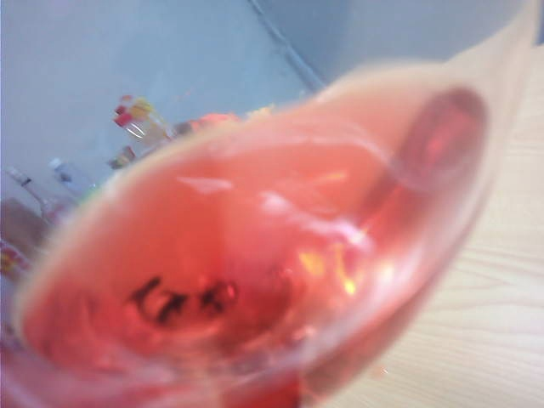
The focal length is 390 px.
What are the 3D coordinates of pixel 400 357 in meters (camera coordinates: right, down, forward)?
(0.089, 0.111, 0.280)

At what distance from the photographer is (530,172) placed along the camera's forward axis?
0.337 metres

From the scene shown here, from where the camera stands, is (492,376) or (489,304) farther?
(489,304)

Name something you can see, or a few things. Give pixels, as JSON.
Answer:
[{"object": "red liquid", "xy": [237, 280]}, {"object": "blurred bowl", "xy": [255, 256]}]

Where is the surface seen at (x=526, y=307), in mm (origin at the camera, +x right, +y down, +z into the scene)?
(161, 67, 250)

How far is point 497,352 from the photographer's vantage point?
240 millimetres

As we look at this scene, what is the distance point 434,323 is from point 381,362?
49 millimetres

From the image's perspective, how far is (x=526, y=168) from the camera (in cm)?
34.3

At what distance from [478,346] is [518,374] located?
0.030 m

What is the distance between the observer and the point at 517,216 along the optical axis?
31.0cm

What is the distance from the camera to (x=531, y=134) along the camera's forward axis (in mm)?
373

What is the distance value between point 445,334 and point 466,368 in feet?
0.096

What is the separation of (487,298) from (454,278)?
0.107ft

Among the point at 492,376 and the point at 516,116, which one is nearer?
the point at 492,376

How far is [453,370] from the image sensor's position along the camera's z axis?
0.817 feet

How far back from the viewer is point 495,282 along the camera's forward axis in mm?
278

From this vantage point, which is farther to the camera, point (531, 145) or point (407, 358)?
point (531, 145)

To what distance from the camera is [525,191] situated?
32.4cm
